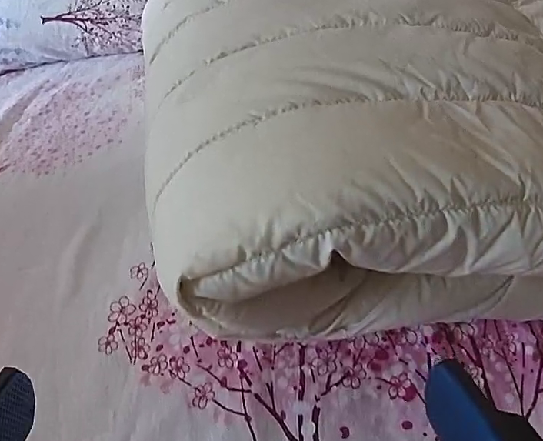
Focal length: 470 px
Query: In the actual world, the bed at <49, 225> is how far from the cream quilted puffer jacket at <387, 116> (m)?
Result: Roughly 0.194 m.
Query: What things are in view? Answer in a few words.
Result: Folded quilted item, floral sheet, pillow, gripper tips
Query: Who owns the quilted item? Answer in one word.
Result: Unknown
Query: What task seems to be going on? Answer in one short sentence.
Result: A gripper seems to be folding or handling a padded cream item on a bed.
